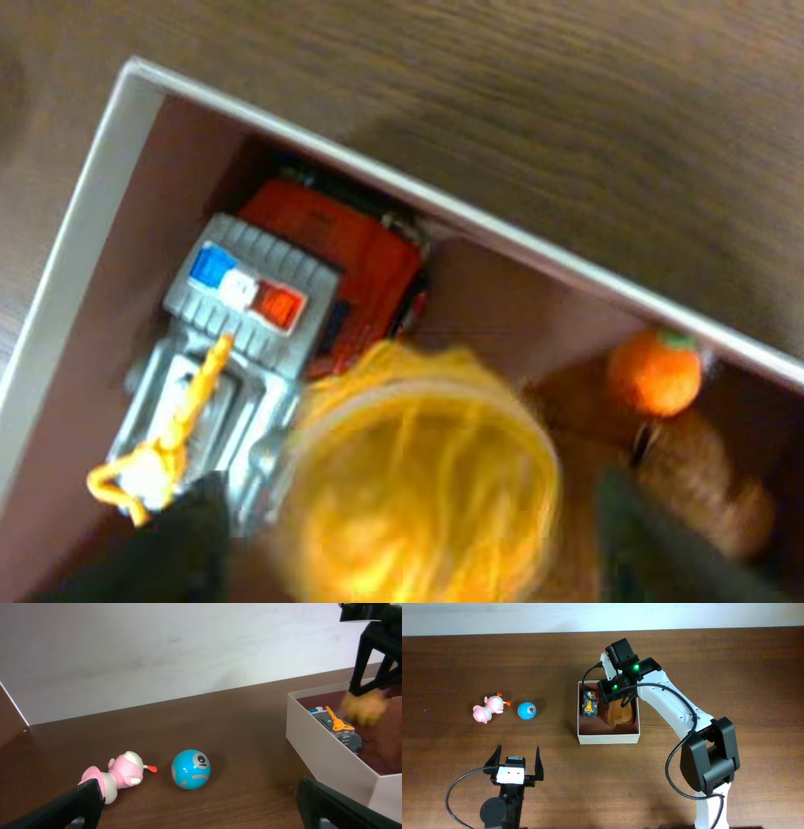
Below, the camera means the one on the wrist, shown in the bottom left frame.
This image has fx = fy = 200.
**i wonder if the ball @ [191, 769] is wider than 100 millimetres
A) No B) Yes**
A) No

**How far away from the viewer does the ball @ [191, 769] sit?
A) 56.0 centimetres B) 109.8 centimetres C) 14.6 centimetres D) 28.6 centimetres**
D) 28.6 centimetres

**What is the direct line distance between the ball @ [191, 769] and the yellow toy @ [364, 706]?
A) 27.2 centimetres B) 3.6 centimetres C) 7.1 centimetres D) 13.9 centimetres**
A) 27.2 centimetres

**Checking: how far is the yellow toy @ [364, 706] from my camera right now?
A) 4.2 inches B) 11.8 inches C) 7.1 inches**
B) 11.8 inches

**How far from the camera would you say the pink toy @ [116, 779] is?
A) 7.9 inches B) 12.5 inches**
B) 12.5 inches

